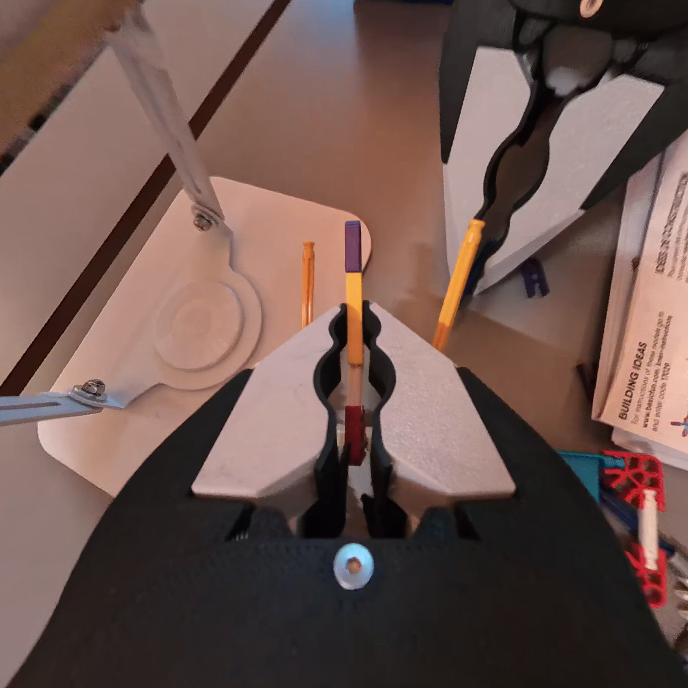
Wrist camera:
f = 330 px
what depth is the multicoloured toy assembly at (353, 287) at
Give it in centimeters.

13.2 cm.

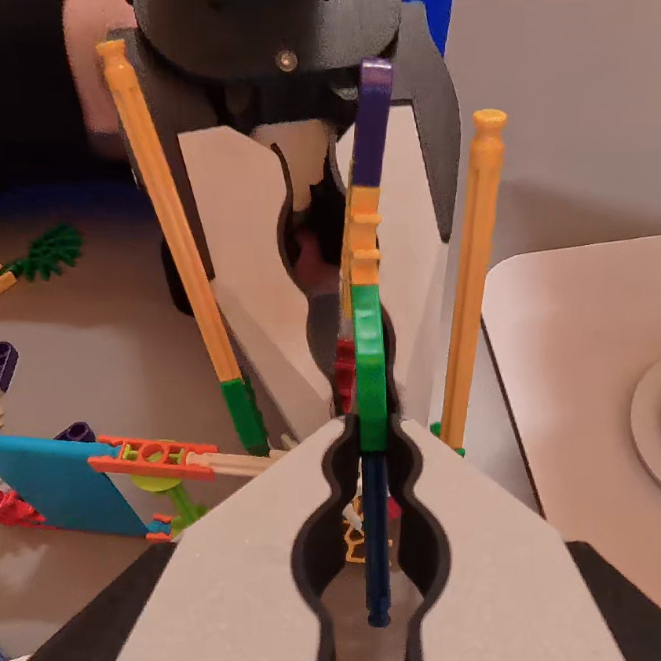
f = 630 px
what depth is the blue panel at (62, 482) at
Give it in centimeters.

20.6 cm.

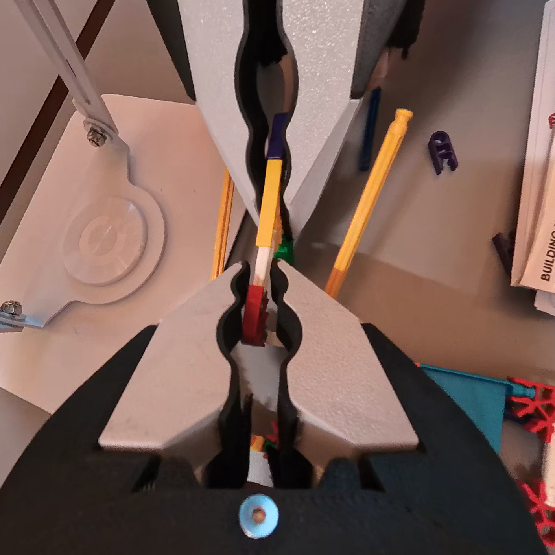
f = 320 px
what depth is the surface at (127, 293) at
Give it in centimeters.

19.4 cm.

